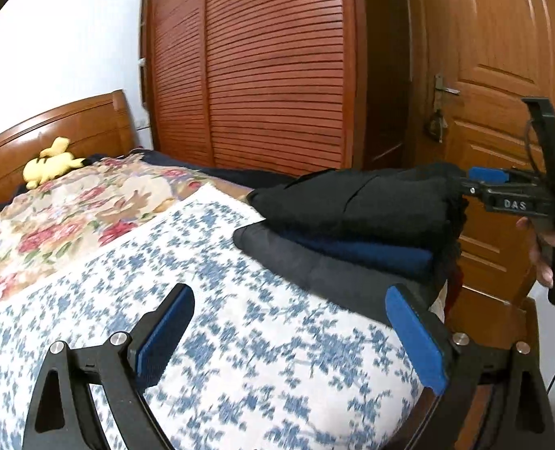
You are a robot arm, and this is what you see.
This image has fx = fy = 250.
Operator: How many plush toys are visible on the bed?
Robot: One plush toy.
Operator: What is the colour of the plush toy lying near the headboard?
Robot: The plush toy is yellow.
Operator: Compare the depth of pixel (399, 270) and pixel (131, 183); which is closer to the camera?
Robot: pixel (399, 270)
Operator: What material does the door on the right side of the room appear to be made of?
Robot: It appears to be wood.
Operator: Say the depth of pixel (137, 64). Report lengths in centimetres.
Robot: ~135.0 cm
